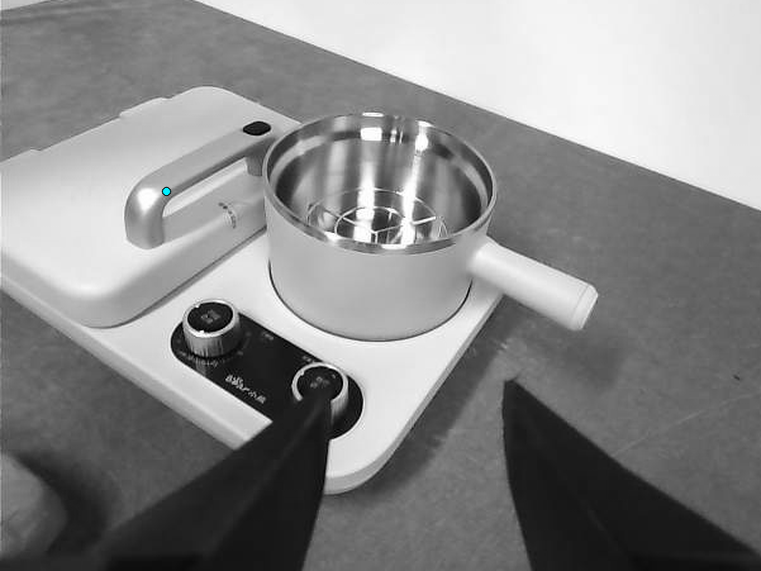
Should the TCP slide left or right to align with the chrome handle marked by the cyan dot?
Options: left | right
left
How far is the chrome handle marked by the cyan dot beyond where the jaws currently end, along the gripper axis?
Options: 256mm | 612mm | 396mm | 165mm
256mm
